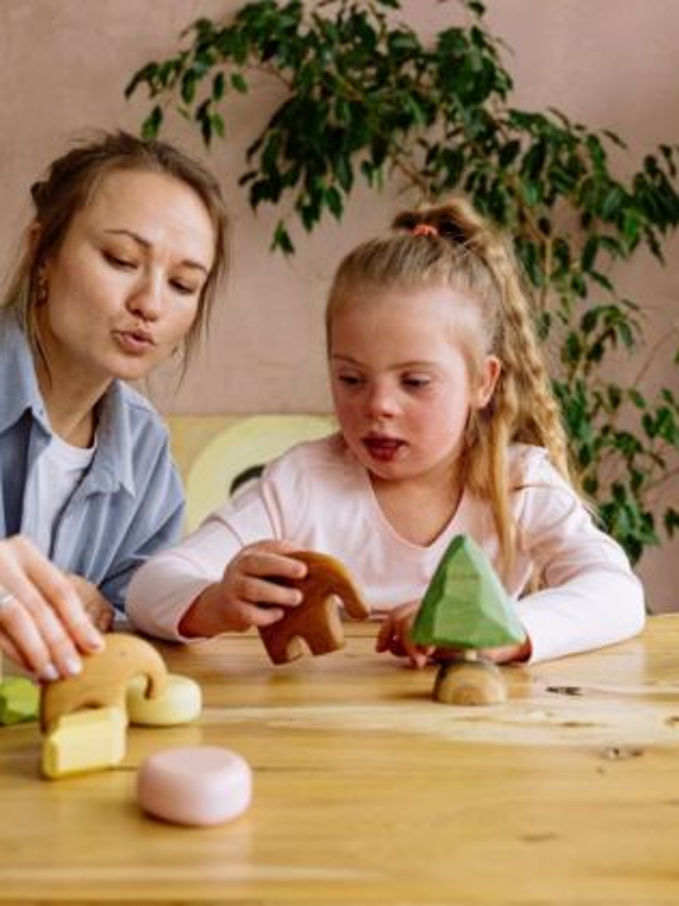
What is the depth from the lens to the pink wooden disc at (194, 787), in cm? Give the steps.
Opposite edges: (135, 787), (253, 786)
Real span across the view ≈ 7.9 cm
Apparent span = √((253 − 135)² + (787 − 786)²) = 118 px
Focal length ≈ 1320 px
Distance = focal length × real span / apparent span = 1320 × 7.9 / 118 = 88.4 cm
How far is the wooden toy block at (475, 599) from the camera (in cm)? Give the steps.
Opposite edges: (463, 534), (463, 651)
Real span across the view ≈ 10.7 cm
Apparent span = 651 − 534 = 117 px
Distance = focal length × real span / apparent span = 1320 × 10.7 / 117 = 120.7 cm
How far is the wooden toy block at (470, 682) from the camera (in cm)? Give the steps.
Opposite edges: (434, 684), (507, 687)
Real span across the view ≈ 6.6 cm
Apparent span = √((507 − 434)² + (687 − 684)²) = 73 px
Distance = focal length × real span / apparent span = 1320 × 6.6 / 73 = 119.3 cm
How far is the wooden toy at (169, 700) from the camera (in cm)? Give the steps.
Opposite edges: (126, 701), (202, 701)
Real span across the view ≈ 6.5 cm
Apparent span = 202 − 126 = 76 px
Distance = focal length × real span / apparent span = 1320 × 6.5 / 76 = 112.9 cm
